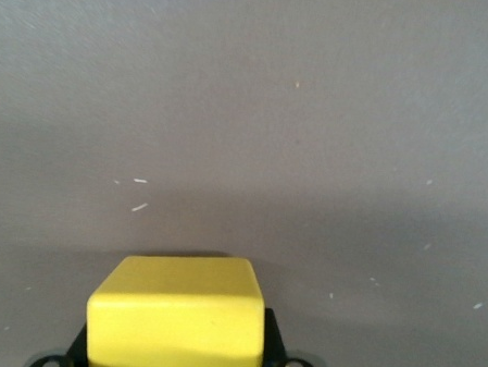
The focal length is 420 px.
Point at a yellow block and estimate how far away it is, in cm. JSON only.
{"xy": [174, 323], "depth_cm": 11.7}
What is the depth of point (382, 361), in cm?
17.9
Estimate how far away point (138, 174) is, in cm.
16.7
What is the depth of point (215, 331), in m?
0.12
